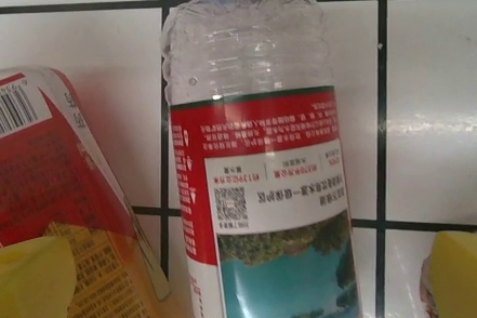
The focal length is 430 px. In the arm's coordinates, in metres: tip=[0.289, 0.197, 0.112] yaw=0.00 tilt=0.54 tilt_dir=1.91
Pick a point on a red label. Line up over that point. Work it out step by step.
Red label: pixel (263, 124)
Spot straight below the gripper: (275, 216)
Gap right in the image ≈ -0.003 m
Gap up in the image ≈ 0.028 m
Image right, in the arm's axes = (cos(yaw), sin(yaw)) = (cos(0.00), sin(0.00)) = (1.000, 0.000)
Image up, in the arm's axes = (-sin(yaw), cos(yaw)) = (0.000, 1.000)
Move = gap right * image right + gap up * image up = -0.003 * (1.000, 0.000) + 0.028 * (0.000, 1.000) = (-0.003, 0.028) m
New position = tip + move = (0.289, 0.197) + (-0.003, 0.028) = (0.286, 0.225) m
Distance to move = sqrt((-0.003)^2 + 0.028^2) = 0.028 m
Already lined up (within 0.02 m)? 0.028 >= 0.02, so no
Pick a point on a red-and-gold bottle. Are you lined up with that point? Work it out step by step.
Red-and-gold bottle: pixel (4, 161)
Spot straight below the gripper: (275, 216)
Gap right in the image ≈ -0.097 m
Gap up in the image ≈ 0.017 m
Image right, in the arm's axes = (cos(yaw), sin(yaw)) = (cos(0.00), sin(0.00)) = (1.000, 0.000)
Image up, in the arm's axes = (-sin(yaw), cos(yaw)) = (0.000, 1.000)
Move = gap right * image right + gap up * image up = -0.097 * (1.000, 0.000) + 0.017 * (0.000, 1.000) = (-0.097, 0.017) m
New position = tip + move = (0.289, 0.197) + (-0.097, 0.017) = (0.192, 0.214) m
Distance to move = sqrt((-0.097)^2 + 0.017^2) = 0.098 m
Lined up (within 0.02 m)? 0.098 >= 0.02, so no
